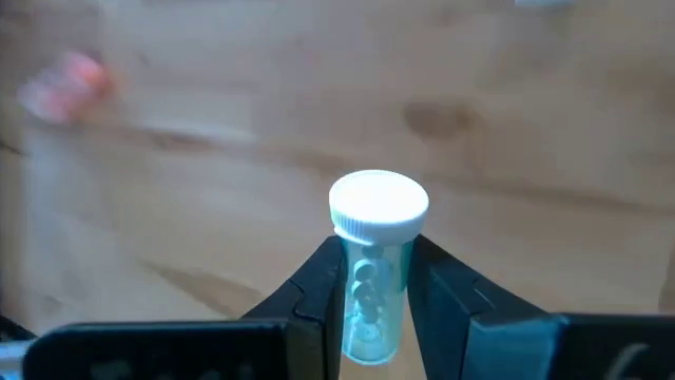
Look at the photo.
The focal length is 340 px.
[request] Estimate the camera's range to pixel (566, 73). Answer in inches.
[reply] about 5.6 inches
[request] Estimate depth: the pale green bottle at pixel (370, 278). Answer in inches.
[reply] about 4.0 inches
[request] For pixel (131, 79) and pixel (399, 90), whose distance to the camera is larger?
[reply] pixel (131, 79)
[request] What is the distance between pixel (360, 273) and pixel (399, 90), measured point to point? Answer in inches.
[reply] about 4.1 inches
